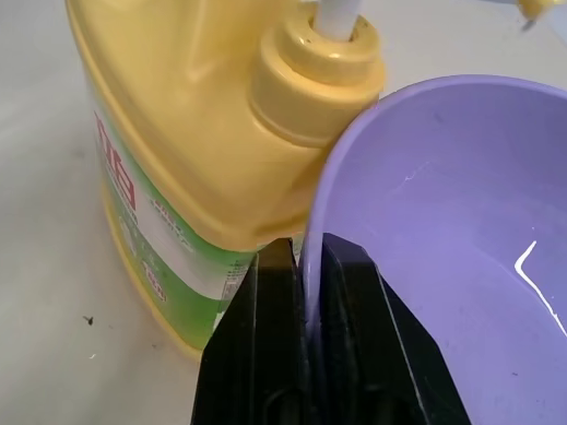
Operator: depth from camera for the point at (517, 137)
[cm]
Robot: Its depth is about 13.1 cm.
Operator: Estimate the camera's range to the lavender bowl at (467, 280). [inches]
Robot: Looks like 5.5 in.
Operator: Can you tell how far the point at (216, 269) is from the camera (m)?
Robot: It's about 0.135 m away.
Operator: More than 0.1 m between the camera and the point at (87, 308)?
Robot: yes
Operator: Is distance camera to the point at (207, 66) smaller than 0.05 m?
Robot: no
